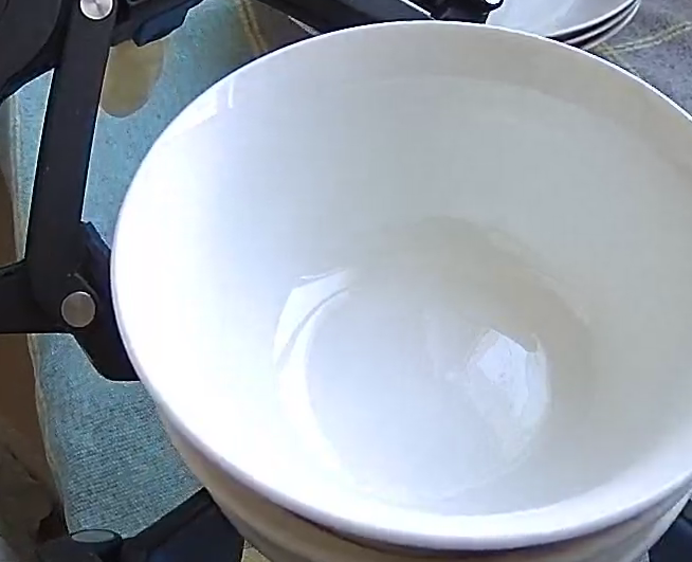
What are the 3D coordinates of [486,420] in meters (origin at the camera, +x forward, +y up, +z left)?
(0.140, -0.025, -0.025)

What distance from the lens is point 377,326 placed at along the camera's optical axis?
6.00 inches

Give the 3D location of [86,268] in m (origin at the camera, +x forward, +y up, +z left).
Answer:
(0.151, 0.003, 0.052)

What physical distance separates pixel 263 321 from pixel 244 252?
13 mm

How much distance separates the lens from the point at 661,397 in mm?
120

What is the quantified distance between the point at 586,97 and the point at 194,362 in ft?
0.28

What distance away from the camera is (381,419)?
0.14 meters

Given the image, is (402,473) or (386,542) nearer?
(386,542)

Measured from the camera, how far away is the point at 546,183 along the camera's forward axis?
0.15 m

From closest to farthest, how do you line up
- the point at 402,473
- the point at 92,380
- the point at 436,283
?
1. the point at 402,473
2. the point at 436,283
3. the point at 92,380

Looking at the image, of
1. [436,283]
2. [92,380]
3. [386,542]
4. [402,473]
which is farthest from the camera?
[92,380]

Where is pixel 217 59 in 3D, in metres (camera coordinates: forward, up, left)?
(0.359, 0.104, 0.062)

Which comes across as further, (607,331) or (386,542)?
(607,331)

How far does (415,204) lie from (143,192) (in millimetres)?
58

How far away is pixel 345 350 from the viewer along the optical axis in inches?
5.91

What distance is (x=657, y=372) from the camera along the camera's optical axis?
125 mm

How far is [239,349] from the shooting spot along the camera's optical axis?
0.456 ft

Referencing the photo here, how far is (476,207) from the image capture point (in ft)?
0.51

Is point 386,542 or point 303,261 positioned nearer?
point 386,542

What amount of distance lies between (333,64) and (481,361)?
0.207ft

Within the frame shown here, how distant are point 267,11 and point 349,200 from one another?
0.850 feet

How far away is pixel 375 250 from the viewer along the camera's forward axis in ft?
0.51

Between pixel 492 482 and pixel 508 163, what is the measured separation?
6.2 cm
